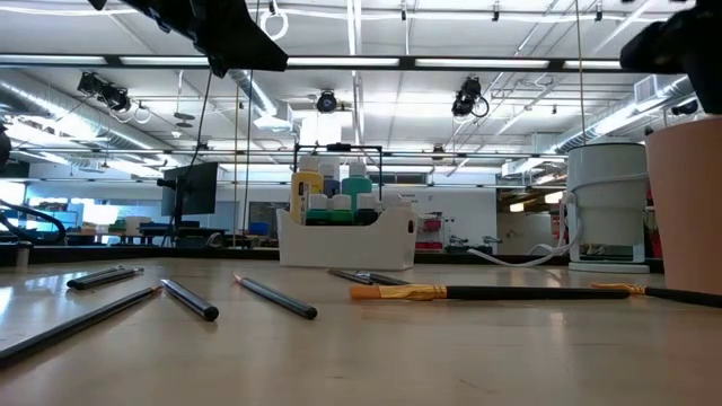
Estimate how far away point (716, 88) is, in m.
0.272
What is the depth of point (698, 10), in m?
0.286
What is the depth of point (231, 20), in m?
0.395
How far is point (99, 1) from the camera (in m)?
0.402
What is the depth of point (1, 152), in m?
0.406
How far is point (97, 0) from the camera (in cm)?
39.8
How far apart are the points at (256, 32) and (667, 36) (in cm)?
38.7
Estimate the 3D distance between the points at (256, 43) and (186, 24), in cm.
7.6
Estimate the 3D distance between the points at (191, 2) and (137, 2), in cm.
11.0
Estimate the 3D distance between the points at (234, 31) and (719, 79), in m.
0.441
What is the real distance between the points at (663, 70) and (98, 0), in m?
0.580
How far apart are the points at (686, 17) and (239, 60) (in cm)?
43.6
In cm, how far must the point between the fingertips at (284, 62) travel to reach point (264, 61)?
2.7
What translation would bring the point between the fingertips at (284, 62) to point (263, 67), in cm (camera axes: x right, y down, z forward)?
-2.7, 0.4, 0.5
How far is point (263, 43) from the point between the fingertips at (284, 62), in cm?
3.6
